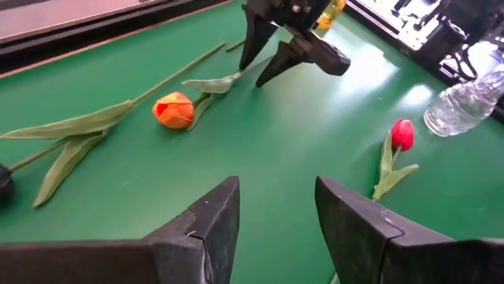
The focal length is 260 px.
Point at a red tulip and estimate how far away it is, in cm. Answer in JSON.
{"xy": [403, 129], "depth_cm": 36.0}
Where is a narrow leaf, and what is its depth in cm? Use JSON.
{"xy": [81, 144], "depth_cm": 21.8}
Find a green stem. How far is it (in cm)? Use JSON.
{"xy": [197, 61], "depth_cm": 33.3}
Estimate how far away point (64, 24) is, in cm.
27.5
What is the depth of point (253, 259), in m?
0.220
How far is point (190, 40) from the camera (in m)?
0.354
